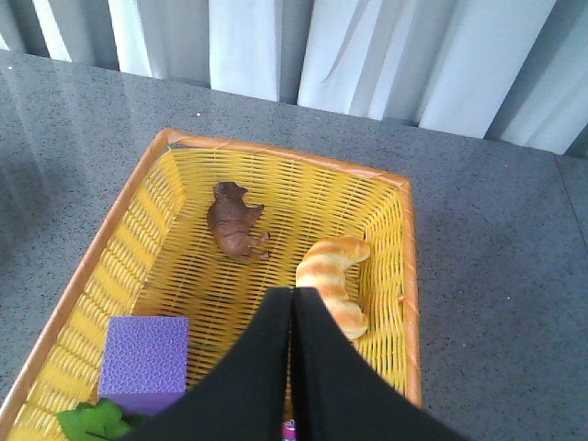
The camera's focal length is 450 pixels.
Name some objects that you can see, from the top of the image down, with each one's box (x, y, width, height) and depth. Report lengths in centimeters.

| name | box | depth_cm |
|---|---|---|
| yellow wooden tray | [0, 129, 421, 312] | 46.1 |
| brown toy animal | [208, 182, 62, 78] | 47.3 |
| purple box | [98, 316, 90, 99] | 34.0 |

